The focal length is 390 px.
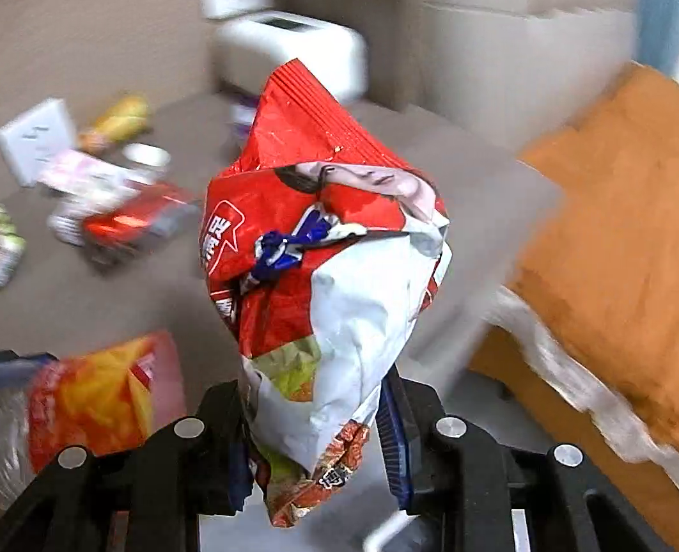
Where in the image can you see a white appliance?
(289, 51)

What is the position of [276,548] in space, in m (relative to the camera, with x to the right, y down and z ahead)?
(-0.141, 0.658, 0.770)

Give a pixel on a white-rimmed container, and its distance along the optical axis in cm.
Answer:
(385, 538), 55.7 cm

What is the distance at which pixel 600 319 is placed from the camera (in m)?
0.562

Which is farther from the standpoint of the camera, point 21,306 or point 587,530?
point 21,306

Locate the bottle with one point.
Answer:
(66, 416)

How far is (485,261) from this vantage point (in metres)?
0.286

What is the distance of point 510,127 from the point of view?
684 mm

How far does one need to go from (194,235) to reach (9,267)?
0.193m

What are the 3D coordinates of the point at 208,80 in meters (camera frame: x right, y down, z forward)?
(-0.175, -0.265, 0.464)

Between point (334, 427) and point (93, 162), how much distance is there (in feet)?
1.322

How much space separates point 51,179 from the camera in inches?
12.63

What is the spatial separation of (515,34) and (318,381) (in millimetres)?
732

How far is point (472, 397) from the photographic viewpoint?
1017 mm

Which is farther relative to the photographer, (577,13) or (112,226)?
(577,13)

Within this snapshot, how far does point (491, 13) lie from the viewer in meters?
0.491

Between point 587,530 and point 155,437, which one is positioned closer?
point 587,530

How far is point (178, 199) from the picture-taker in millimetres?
287

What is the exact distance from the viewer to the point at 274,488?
85 millimetres

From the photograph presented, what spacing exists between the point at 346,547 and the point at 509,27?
1.135 meters

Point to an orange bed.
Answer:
(674, 256)
